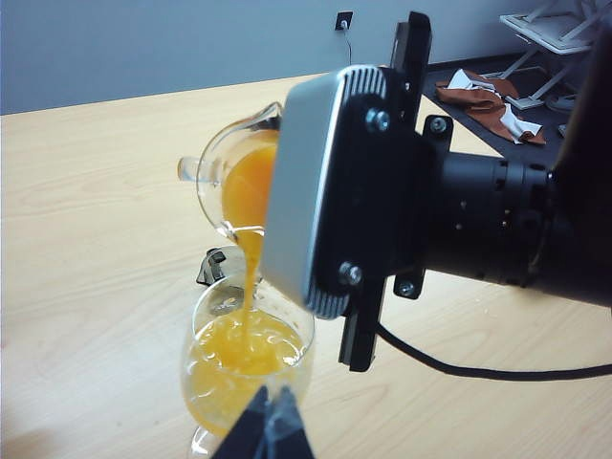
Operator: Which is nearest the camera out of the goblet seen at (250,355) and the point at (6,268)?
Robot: goblet seen at (250,355)
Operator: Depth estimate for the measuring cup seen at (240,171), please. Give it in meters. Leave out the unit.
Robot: 0.208
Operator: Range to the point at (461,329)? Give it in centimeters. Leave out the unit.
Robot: 49.5
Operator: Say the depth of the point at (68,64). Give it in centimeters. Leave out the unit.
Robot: 164.5
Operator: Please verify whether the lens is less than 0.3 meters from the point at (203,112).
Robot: No.
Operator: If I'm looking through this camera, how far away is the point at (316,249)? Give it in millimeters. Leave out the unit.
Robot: 126
